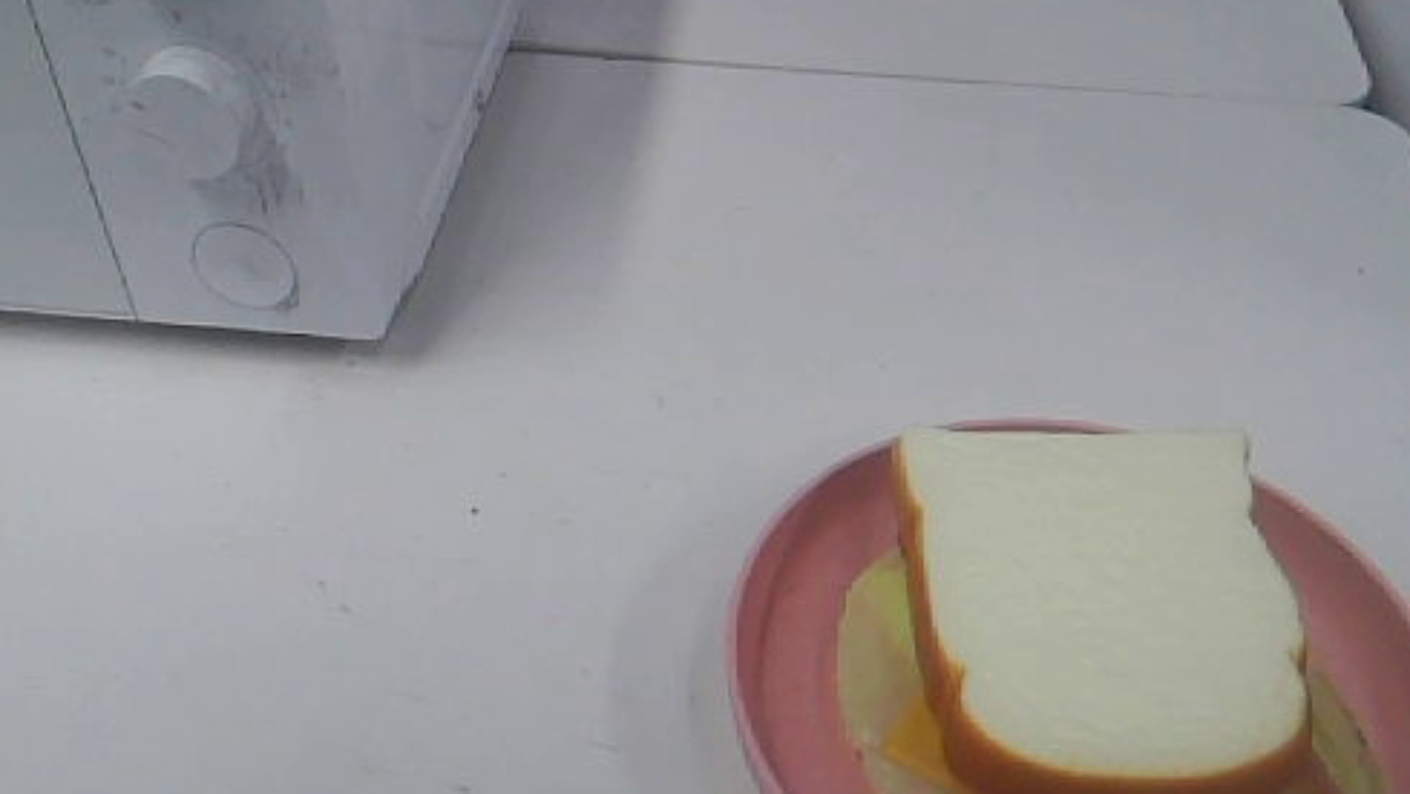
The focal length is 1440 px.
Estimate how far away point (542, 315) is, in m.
0.565
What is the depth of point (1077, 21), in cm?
73.3
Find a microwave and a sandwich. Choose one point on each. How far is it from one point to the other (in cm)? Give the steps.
Microwave: at (217, 145), depth ≈ 44.7 cm
Sandwich: at (1074, 677), depth ≈ 38.6 cm
Gap across the image ≈ 29.7 cm
Depth gap = 44.7 − 38.6 = 6.1 cm
Distance = √(gap across the image² + depth gap²) = √(29.7² + 6.1²) = 30.3 cm
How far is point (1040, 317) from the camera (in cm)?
57.5
